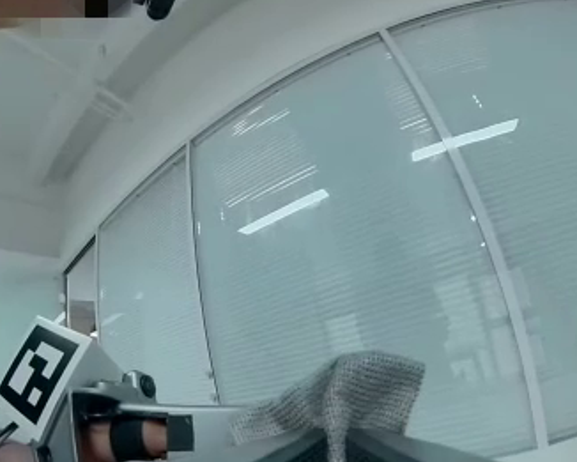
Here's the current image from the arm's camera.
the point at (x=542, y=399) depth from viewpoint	0.394 m
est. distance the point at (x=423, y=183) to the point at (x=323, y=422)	0.807 m
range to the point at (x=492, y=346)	0.520 m
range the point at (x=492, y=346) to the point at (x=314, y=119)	0.994 m
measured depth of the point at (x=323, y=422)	0.089 m
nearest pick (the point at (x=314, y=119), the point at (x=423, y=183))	the point at (x=423, y=183)
